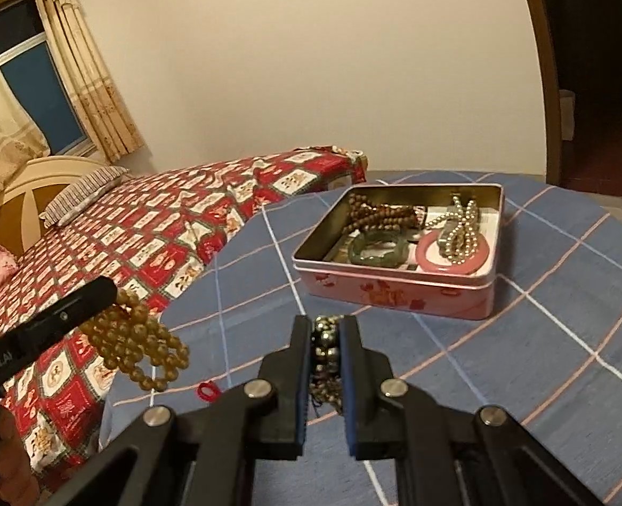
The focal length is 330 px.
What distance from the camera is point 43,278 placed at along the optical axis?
33.55 inches

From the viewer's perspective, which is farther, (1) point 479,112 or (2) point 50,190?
(2) point 50,190

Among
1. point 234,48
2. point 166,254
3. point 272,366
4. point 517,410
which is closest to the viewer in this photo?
point 272,366

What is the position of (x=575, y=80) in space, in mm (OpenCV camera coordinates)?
(2097, -1357, 1668)

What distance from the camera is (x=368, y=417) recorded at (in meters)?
0.073

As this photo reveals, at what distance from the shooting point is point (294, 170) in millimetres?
678

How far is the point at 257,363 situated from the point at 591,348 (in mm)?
295

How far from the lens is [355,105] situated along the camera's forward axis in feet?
4.856

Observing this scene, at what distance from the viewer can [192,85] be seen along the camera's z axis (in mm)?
1924

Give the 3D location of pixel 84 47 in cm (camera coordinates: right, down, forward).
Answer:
(-158.4, -139.3, 150.9)

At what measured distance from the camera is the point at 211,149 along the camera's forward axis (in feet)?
7.427

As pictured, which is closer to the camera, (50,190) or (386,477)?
(386,477)

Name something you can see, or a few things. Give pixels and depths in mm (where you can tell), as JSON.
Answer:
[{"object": "pink tin", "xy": [399, 279], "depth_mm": 266}, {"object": "slippery metallic strand", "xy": [324, 348]}]

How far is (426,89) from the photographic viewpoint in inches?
48.83

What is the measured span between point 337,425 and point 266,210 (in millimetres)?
372

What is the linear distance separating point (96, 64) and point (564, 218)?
8.450 ft

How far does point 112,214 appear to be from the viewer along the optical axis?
3.623 ft

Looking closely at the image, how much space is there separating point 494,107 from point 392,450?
4.750ft
